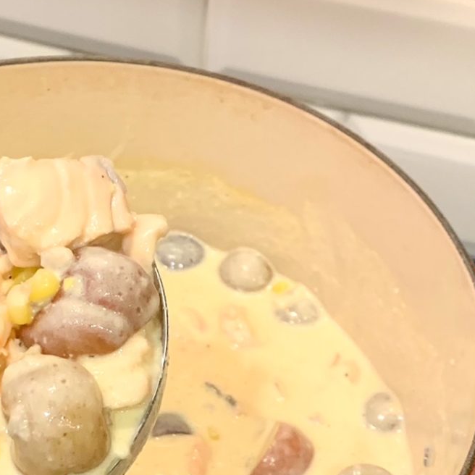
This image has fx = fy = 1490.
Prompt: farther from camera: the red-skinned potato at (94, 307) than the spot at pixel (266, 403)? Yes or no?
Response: No.

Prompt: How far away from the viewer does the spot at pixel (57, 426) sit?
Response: 42.1 cm.

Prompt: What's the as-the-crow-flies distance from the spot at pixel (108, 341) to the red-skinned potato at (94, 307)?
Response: 1.1 cm.

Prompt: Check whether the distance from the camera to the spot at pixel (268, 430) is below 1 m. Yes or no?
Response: Yes.

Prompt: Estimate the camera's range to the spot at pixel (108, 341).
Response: 45.1 cm.

